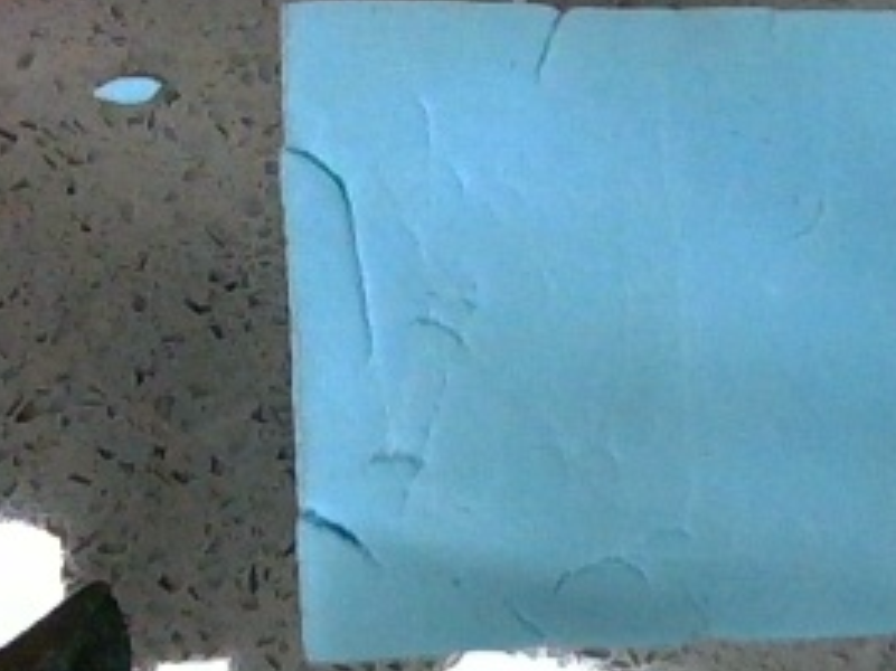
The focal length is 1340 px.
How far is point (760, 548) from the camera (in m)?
0.13
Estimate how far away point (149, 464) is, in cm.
17.7
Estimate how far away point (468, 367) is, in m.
0.12
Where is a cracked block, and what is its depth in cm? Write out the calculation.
Pixel: (619, 370)
Edges: (615, 11), (615, 649)
Size in the image = 649 − 11 = 638 px
True size ≈ 5.8 cm
Depth = focal length × true size / size in the image = 1340 × 5.8 / 638 = 12.2 cm
